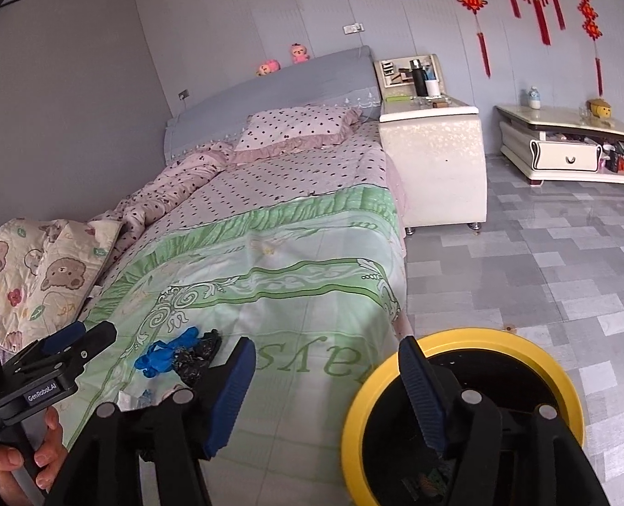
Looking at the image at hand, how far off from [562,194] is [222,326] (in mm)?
1994

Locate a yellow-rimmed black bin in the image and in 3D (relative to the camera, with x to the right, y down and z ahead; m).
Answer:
[359, 411], at (0.049, 0.170, 0.265)

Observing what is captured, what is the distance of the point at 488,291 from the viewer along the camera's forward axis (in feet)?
3.00

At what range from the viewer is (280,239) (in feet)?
2.28

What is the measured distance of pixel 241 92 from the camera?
200.7cm

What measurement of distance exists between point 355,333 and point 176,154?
2.54 metres

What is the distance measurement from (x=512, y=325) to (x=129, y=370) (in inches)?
43.89

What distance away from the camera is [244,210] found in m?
1.04

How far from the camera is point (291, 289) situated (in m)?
0.52

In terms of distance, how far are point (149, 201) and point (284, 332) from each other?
53.01 inches

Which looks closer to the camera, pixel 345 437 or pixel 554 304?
pixel 345 437

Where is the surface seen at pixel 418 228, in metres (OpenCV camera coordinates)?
(0.550, -0.133, 1.383)

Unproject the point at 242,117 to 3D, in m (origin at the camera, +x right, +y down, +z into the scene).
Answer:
(-0.550, -1.069, 1.984)

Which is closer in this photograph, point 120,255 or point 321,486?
point 321,486

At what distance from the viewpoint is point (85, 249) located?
3.255ft

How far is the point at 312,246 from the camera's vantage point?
0.62m

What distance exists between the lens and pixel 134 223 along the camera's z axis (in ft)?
4.08

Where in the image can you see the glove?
(166, 354)
